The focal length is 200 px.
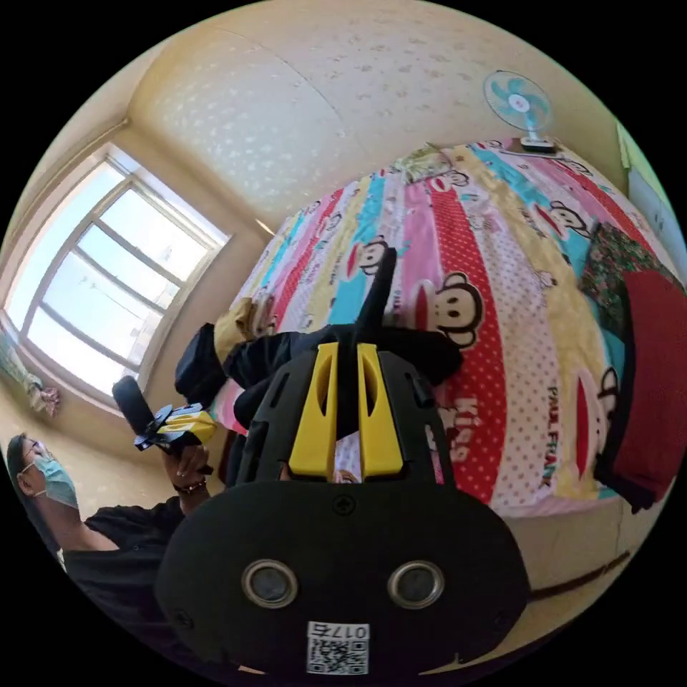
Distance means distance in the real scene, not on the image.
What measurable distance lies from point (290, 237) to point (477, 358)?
4.164 feet

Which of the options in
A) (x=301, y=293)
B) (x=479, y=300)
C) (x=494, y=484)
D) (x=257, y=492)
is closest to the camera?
(x=257, y=492)

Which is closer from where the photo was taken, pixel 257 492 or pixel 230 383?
pixel 257 492

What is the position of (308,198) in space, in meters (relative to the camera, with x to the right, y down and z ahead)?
(-0.239, -1.135, 1.246)

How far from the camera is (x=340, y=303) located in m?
0.51

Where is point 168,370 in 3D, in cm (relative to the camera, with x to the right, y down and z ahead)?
(-124.5, 14.4, 113.3)

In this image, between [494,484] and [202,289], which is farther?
[202,289]

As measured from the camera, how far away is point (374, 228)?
60.6 centimetres

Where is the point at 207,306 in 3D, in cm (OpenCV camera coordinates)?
(-104.2, -34.2, 135.5)

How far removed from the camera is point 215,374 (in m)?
0.69

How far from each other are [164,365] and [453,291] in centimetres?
168.4

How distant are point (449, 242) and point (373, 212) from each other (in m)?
0.41

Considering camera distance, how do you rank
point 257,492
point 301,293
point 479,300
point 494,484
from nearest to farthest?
point 257,492, point 494,484, point 479,300, point 301,293

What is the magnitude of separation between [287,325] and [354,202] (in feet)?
2.36

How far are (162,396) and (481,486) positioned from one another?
173.0 cm

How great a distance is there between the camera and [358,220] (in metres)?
0.70

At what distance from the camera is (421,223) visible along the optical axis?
1.579 ft

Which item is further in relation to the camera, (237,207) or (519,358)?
(237,207)

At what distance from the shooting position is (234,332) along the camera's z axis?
63.5cm

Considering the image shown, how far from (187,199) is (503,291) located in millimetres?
2168

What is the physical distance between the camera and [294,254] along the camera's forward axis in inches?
35.90

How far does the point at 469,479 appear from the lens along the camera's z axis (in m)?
0.20

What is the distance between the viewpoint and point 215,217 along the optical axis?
52.42 inches
